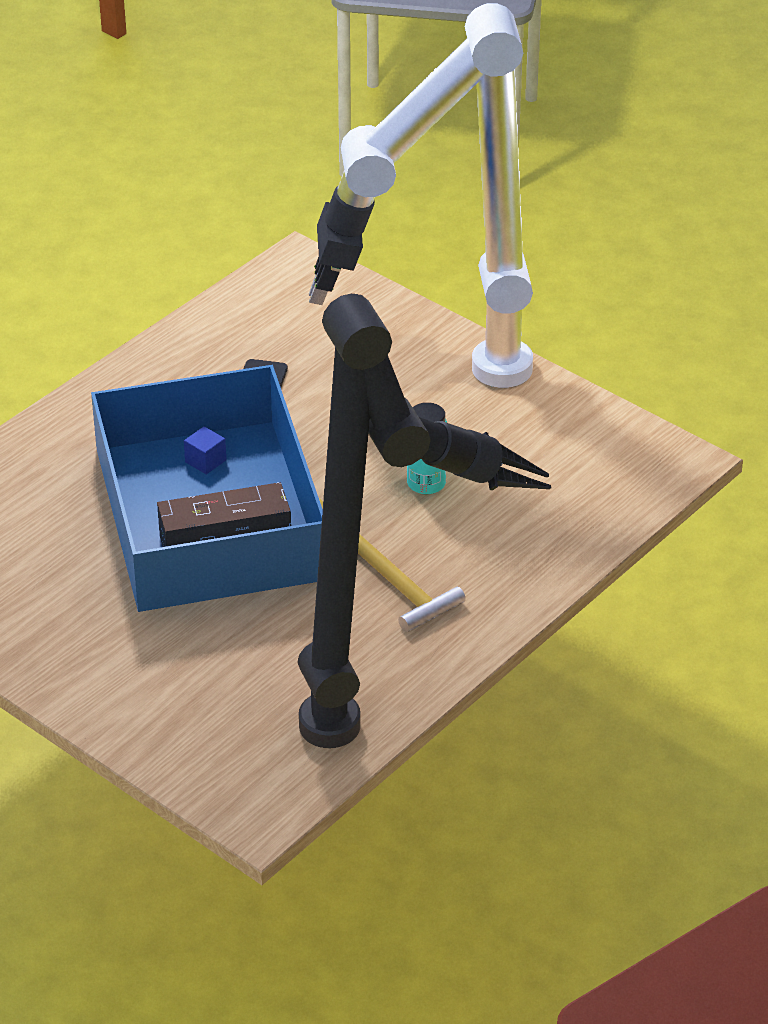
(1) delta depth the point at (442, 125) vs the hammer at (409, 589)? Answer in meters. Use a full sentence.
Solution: Along the optical axis, the point at (442, 125) lies beyond the hammer at (409, 589) by 2.10 meters.
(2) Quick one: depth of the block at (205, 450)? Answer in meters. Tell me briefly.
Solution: The block at (205, 450) sits 4.24 meters from the camera.
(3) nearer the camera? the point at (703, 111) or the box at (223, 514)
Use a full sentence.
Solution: Of the point at (703, 111) and the box at (223, 514), the one in front from the camera's view is the box at (223, 514).
